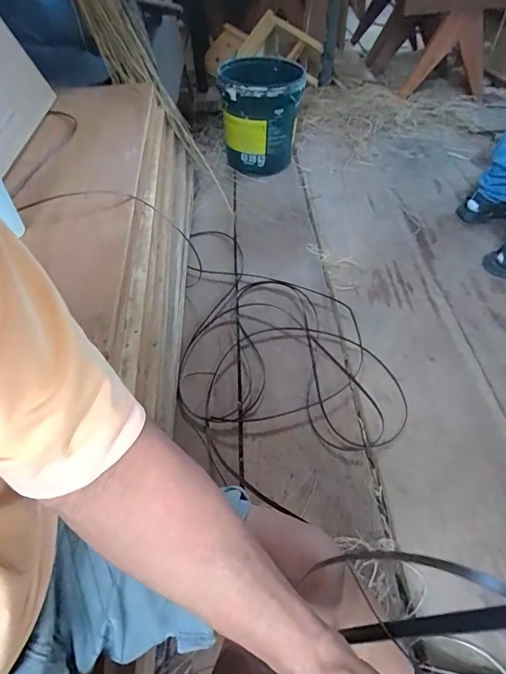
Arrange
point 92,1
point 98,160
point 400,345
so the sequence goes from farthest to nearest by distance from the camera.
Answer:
point 92,1
point 98,160
point 400,345

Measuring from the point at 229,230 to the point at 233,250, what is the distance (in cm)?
13.6

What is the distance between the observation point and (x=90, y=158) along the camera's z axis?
3.778 feet

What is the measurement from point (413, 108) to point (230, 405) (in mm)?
1744

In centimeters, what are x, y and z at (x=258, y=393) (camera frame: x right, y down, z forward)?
(1.2, 12.8, 96.0)

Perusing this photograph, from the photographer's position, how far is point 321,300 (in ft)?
3.764

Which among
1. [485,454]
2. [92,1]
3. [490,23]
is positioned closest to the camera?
[485,454]

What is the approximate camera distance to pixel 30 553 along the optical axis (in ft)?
1.009

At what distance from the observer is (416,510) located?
0.800 m

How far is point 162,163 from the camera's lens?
1317 millimetres

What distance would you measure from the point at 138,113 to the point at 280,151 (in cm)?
52.1

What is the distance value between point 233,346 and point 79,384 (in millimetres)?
816

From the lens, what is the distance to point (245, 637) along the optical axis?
27.0cm

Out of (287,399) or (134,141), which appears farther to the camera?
(134,141)

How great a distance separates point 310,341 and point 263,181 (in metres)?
0.809

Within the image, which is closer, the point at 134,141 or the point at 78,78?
the point at 134,141

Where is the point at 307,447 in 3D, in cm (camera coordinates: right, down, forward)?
(11.2, 23.0, 87.2)

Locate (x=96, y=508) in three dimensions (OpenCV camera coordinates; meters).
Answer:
(-0.100, 0.110, 0.269)

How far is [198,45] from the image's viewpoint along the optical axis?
7.590 ft

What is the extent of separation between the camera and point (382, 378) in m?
0.984

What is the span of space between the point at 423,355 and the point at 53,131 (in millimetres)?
1164

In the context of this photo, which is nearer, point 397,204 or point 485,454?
point 485,454

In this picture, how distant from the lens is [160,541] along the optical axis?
10.63 inches
